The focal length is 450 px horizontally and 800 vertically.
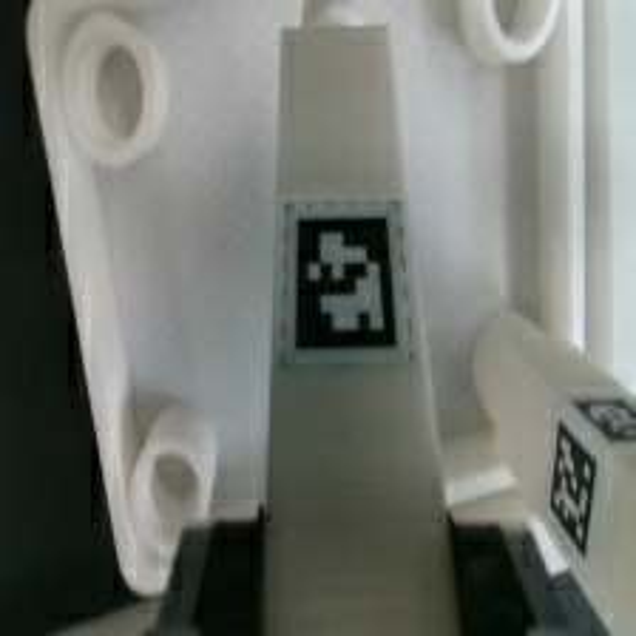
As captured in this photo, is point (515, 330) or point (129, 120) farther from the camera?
point (515, 330)

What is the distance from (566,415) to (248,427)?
0.134m

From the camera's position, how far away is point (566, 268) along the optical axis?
0.701 ft

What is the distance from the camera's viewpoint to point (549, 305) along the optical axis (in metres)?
0.221

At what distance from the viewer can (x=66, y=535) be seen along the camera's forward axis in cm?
20.7

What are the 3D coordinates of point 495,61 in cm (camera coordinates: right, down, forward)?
(7.7, -6.3, 20.0)

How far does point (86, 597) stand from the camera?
21.1 centimetres

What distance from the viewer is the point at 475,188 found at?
0.214 m

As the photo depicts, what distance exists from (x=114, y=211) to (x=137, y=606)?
104 mm

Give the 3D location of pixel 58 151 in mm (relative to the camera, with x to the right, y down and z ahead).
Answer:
(-106, -37, 181)

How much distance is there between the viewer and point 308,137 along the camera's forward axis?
0.340 feet

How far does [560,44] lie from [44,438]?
251mm

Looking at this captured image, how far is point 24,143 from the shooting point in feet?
0.616

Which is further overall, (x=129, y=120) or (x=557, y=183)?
(x=557, y=183)

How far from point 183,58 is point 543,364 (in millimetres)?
170

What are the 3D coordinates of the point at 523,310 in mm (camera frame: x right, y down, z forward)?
(99, -1, 222)

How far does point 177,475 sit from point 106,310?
52 millimetres

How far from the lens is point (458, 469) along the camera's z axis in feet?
0.695

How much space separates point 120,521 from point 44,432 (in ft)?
0.138

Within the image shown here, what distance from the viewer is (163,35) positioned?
190 millimetres
